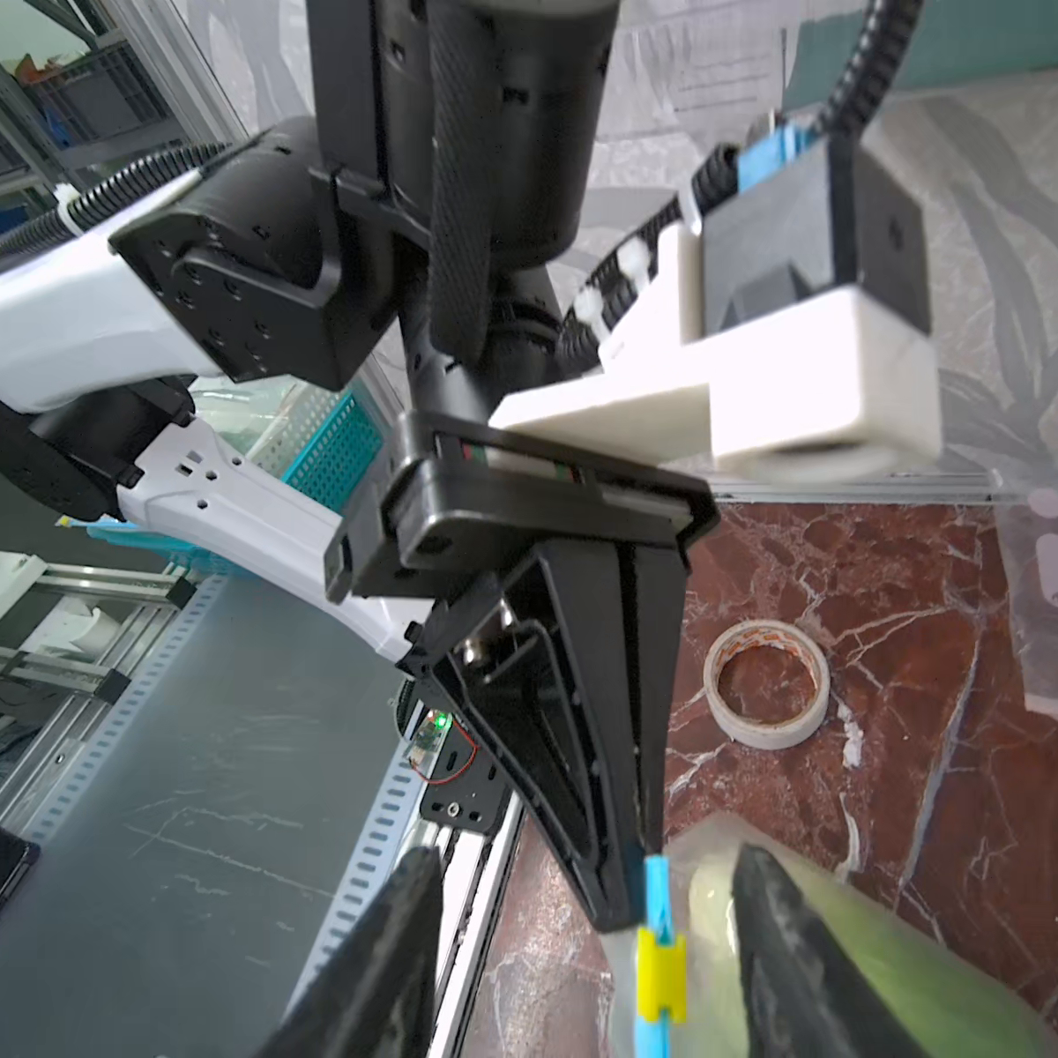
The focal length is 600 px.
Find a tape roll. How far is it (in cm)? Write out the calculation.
Pixel: (756, 633)
Endpoints: (766, 620), (766, 748)
Span in pixels = 748 - 620 = 128 px
True span ≈ 9.7 cm
Distance from the camera = focal length * true span / span in pixels = 600 * 9.7 / 128 = 45.5 cm
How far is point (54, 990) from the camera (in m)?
0.481
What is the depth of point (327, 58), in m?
0.147
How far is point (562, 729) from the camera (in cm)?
15.9
